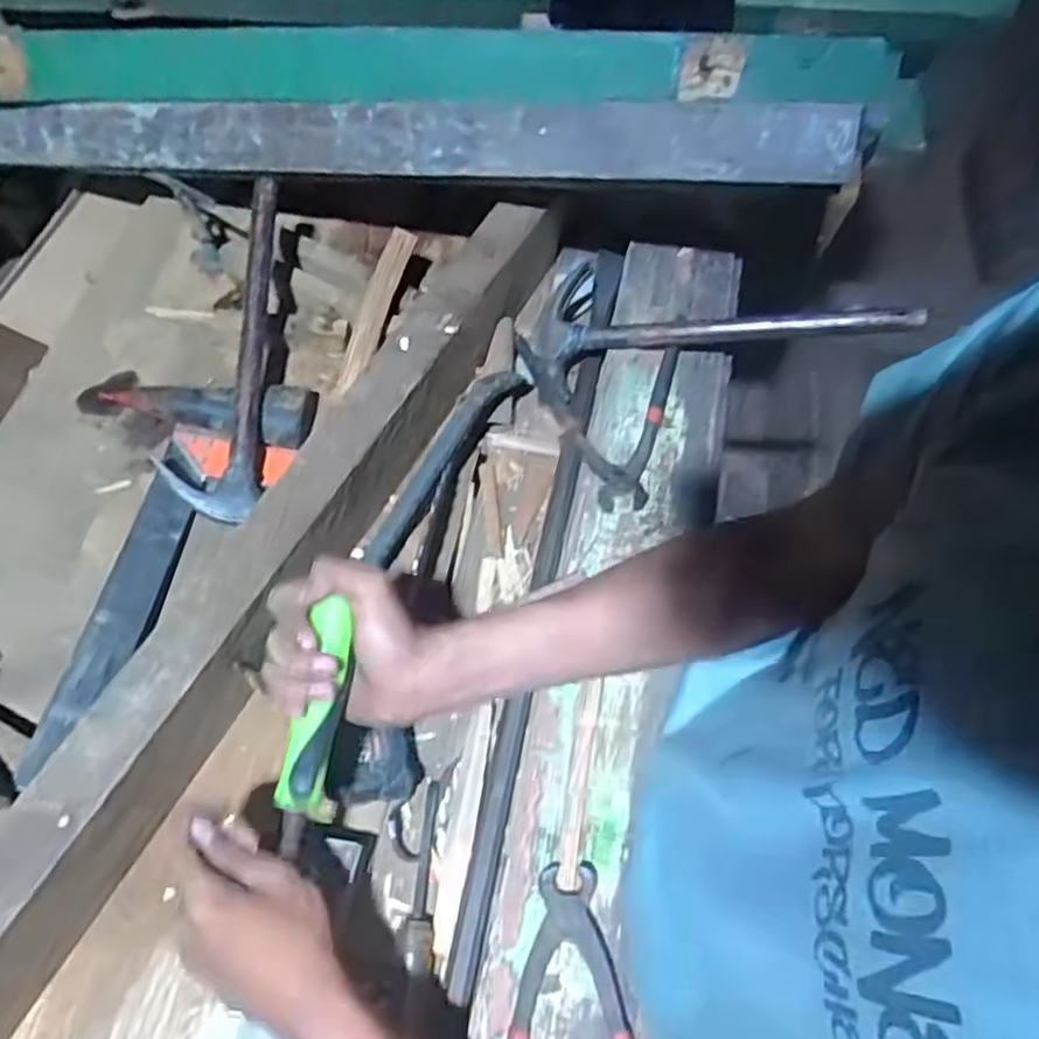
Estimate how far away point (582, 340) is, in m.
0.658
